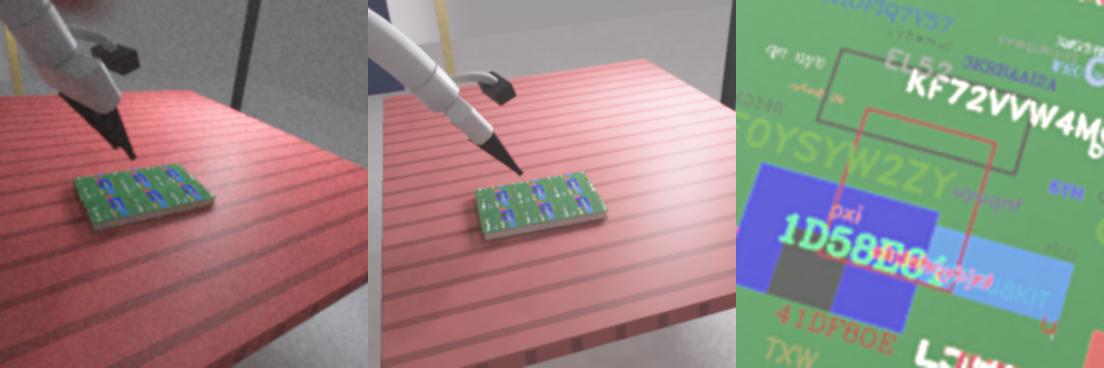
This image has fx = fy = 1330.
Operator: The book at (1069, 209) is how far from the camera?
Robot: 206 millimetres
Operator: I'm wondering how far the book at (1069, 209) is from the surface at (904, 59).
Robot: 36 millimetres
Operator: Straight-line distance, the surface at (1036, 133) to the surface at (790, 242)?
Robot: 42 millimetres
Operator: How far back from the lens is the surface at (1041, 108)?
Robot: 211 millimetres
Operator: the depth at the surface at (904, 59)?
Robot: 215 millimetres
